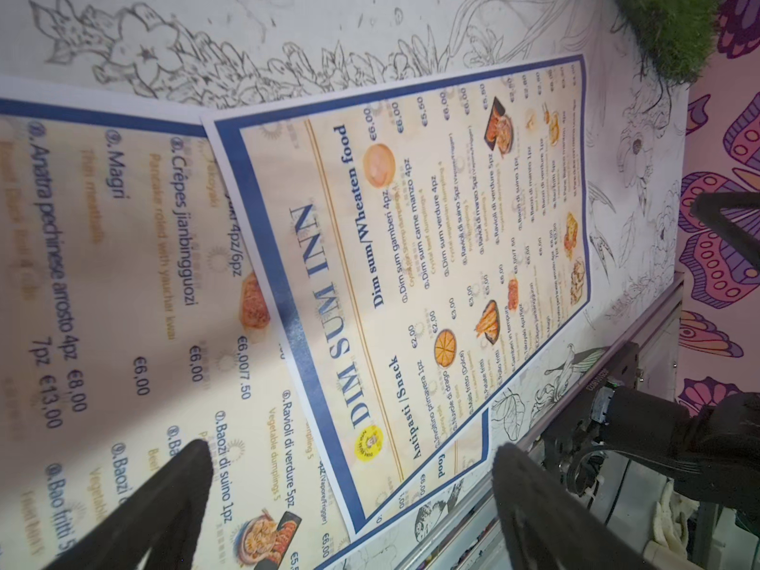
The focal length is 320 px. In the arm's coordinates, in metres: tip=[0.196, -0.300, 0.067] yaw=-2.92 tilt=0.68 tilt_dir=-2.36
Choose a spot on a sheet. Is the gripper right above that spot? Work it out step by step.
Sheet: at (409, 196)
Going straight down, the gripper lands at: (281, 386)
Gap right in the picture ~ 0.073 m
Gap up in the picture ~ 0.082 m
Picture right, in the arm's axes = (cos(yaw), sin(yaw)) = (cos(-2.92), sin(-2.92)) = (-0.976, -0.220)
Picture up, in the arm's axes = (-sin(yaw), cos(yaw)) = (0.220, -0.976)
Move = gap right * picture right + gap up * picture up = 0.073 * (-0.976, -0.220) + 0.082 * (0.220, -0.976) = (-0.053, -0.096) m
Goal = tip + move = (0.196, -0.300) + (-0.053, -0.096) = (0.143, -0.396) m
Distance to move = sqrt((-0.053)**2 + (-0.096)**2) = 0.110 m
Lined up (within 0.02 m)? 0.110 >= 0.02, so no
